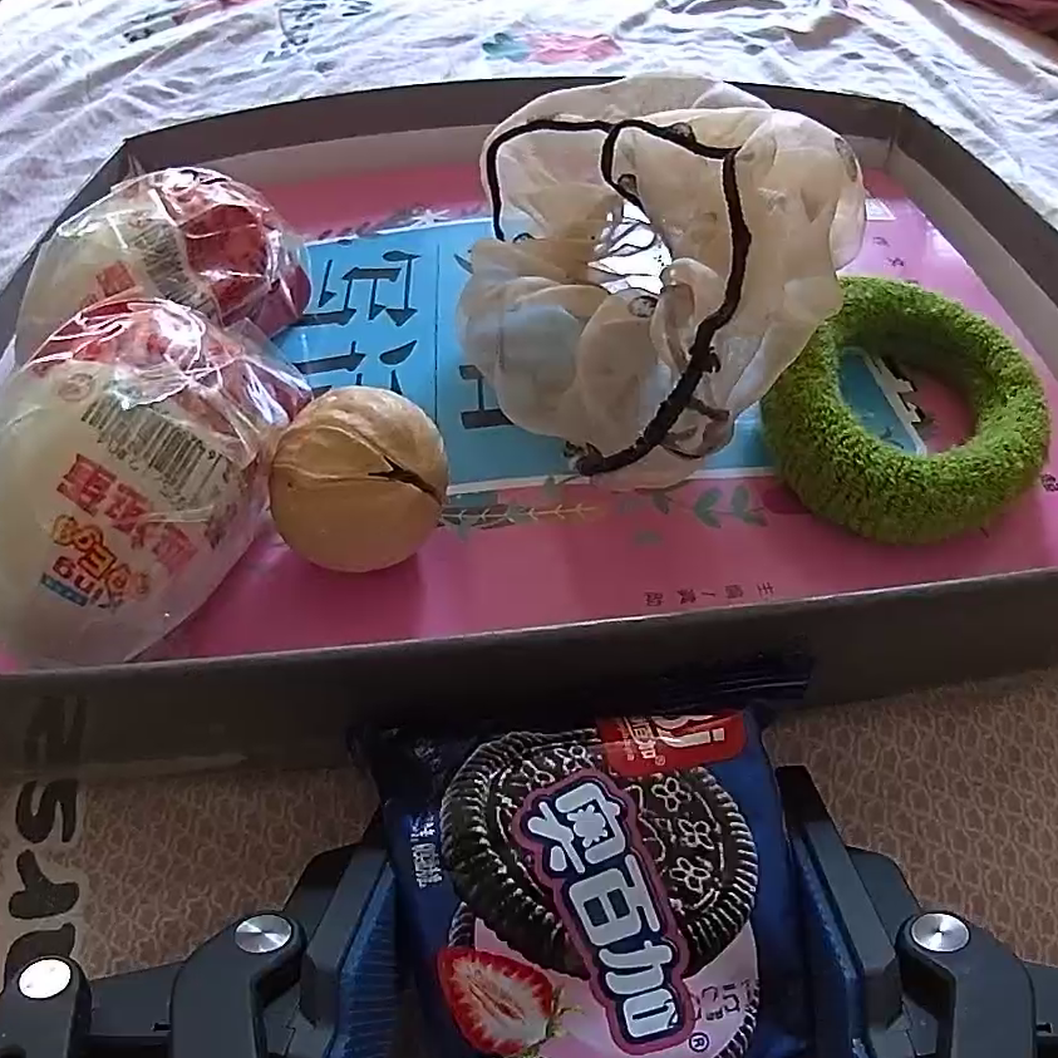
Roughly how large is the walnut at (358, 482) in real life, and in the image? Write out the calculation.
Physical span: about 3.2 cm
Edge pixels: (358, 387), (358, 574)
Span in the image = 574 - 387 = 187 px
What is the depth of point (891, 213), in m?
0.241
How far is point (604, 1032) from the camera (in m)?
0.083
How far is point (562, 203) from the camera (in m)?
0.160
